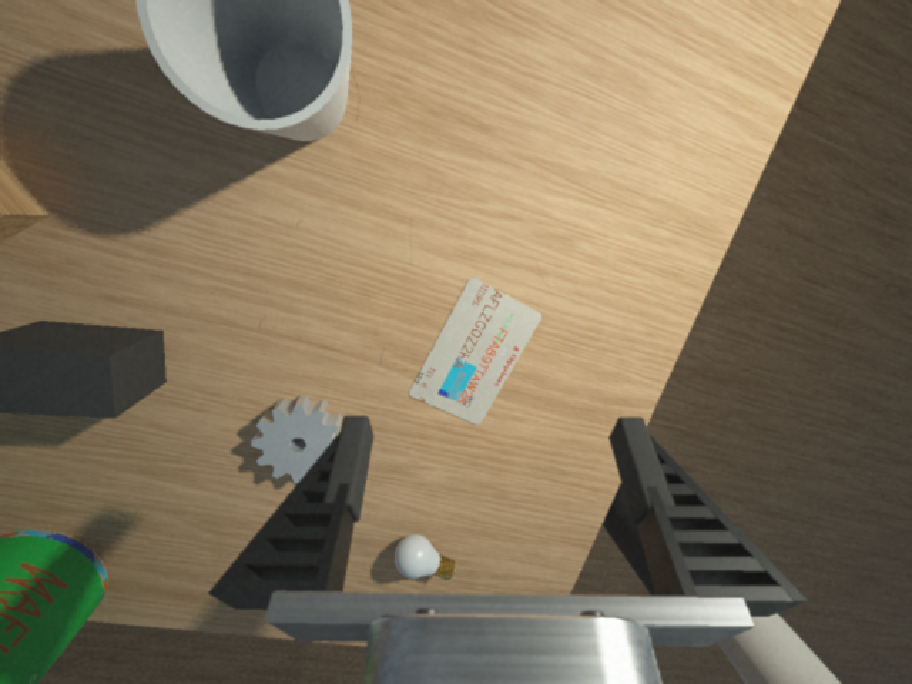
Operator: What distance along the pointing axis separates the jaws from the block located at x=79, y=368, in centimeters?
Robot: 4.6 cm
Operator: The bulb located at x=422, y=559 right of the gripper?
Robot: no
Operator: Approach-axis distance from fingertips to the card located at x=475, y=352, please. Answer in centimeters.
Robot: 10.5 cm
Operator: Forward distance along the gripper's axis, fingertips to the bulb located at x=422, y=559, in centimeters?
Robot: 1.2 cm
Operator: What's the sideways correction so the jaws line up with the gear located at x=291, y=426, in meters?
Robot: left 0.111 m
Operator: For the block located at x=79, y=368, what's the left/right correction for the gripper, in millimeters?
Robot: left 186 mm
